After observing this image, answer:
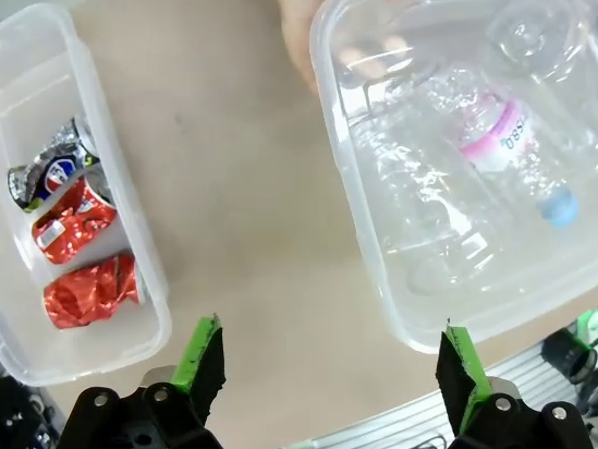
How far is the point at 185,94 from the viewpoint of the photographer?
375 millimetres

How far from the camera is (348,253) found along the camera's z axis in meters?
0.427

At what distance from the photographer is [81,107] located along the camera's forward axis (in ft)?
1.200

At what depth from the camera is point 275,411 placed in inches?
18.31

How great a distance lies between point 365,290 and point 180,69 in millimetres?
312

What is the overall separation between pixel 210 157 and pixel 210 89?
0.227 ft

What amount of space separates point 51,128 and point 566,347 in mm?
898

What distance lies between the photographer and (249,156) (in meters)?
0.395

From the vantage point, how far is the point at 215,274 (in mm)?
418

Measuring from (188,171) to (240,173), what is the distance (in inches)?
2.09

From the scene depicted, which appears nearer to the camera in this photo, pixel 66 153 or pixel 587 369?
pixel 66 153

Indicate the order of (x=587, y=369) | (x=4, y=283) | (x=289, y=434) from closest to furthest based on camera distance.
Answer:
(x=4, y=283)
(x=289, y=434)
(x=587, y=369)

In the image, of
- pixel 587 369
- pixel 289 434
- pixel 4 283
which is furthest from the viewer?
pixel 587 369

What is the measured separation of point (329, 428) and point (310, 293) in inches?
8.04

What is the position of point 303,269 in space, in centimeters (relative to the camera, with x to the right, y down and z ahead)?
(0.5, 4.9, 42.6)

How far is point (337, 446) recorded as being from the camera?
2.136 ft

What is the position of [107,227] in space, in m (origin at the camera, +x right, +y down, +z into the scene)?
(-0.208, 0.002, 0.395)

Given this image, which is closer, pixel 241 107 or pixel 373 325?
pixel 241 107

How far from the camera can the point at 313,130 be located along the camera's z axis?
39.5cm

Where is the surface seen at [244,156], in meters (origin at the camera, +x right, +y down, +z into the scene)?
(-0.055, -0.069, 0.395)

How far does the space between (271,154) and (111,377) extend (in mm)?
339

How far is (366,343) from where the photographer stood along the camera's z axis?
45.5 centimetres

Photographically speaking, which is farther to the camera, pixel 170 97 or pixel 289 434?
pixel 289 434
